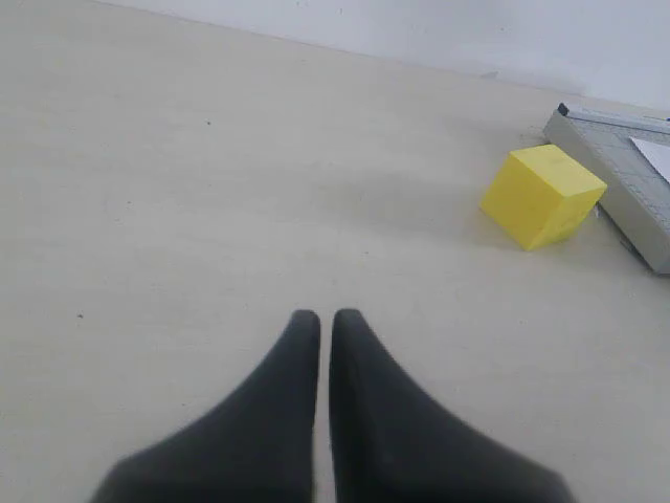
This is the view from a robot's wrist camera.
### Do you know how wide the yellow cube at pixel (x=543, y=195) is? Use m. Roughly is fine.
0.08 m.

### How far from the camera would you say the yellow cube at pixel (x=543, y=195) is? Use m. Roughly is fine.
0.40 m.

